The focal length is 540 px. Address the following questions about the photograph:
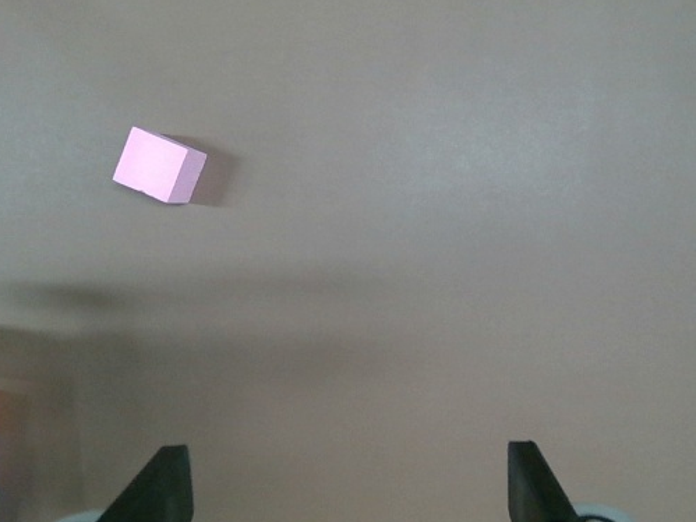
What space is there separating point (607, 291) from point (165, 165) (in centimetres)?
49.8

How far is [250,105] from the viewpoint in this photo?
60.6 cm

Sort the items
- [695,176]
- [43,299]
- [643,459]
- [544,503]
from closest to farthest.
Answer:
[544,503] < [695,176] < [643,459] < [43,299]

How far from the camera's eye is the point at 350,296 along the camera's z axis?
0.622 metres

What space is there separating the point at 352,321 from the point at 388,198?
0.481ft

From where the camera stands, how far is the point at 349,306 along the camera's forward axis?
62.3cm

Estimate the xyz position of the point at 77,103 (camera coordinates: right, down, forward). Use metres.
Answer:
(-0.304, -0.177, 0.625)

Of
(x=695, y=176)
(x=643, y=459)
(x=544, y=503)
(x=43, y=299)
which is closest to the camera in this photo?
(x=544, y=503)

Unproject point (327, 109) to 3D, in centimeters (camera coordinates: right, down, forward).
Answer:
(-2.3, -16.8, 59.8)

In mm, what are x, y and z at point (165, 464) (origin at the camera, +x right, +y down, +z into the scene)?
(-49, 55, 150)

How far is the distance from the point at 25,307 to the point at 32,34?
0.312 metres

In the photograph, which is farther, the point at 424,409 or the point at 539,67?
the point at 424,409

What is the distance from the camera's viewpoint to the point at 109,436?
0.672m

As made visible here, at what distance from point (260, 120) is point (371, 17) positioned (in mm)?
166

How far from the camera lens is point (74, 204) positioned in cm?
64.0

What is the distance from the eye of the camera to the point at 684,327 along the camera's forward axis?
58.8 cm

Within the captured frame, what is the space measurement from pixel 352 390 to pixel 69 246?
0.369 meters

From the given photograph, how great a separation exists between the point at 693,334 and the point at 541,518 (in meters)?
0.590

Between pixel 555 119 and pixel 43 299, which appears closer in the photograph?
pixel 555 119

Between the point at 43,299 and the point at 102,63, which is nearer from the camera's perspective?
the point at 102,63

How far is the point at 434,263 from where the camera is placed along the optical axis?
0.607 m

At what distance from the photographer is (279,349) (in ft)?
2.092

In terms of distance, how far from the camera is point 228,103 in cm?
60.8
